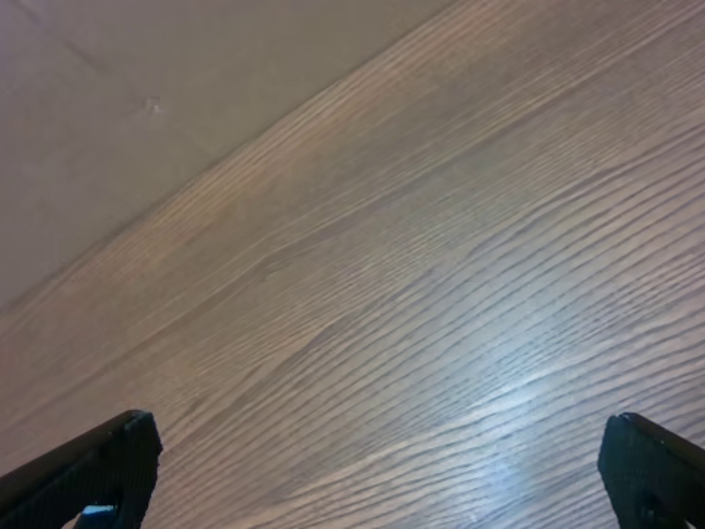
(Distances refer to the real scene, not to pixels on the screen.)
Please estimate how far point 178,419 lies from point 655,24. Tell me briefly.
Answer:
approx 22.9 inches
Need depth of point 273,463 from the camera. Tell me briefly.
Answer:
Maybe 17.0 inches.
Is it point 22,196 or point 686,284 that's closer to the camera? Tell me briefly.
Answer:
Looks like point 686,284.
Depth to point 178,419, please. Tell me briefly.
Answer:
It's 19.3 inches away.
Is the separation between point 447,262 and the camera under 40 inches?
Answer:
Yes
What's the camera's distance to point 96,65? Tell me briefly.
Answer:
17.2 inches.
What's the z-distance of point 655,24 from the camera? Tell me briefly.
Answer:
The depth is 15.7 inches.
